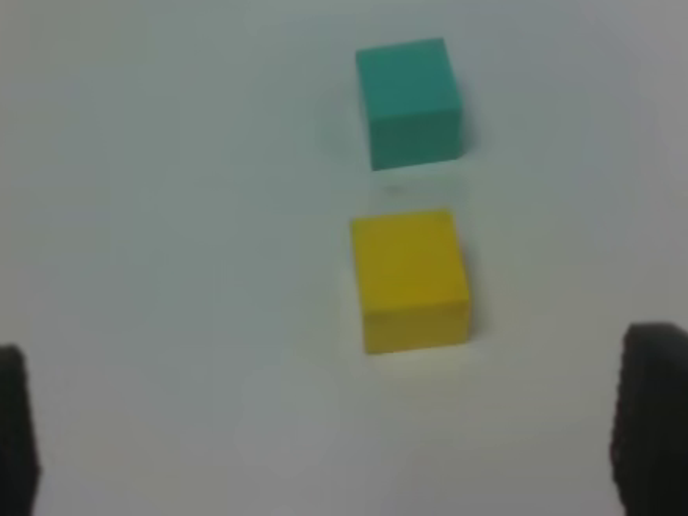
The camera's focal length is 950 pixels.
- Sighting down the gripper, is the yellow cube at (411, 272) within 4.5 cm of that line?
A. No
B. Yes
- A
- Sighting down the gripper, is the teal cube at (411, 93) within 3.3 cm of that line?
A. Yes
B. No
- B
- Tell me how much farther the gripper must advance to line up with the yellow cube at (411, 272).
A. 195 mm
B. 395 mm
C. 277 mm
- A
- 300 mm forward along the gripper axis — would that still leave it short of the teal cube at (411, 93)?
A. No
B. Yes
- A
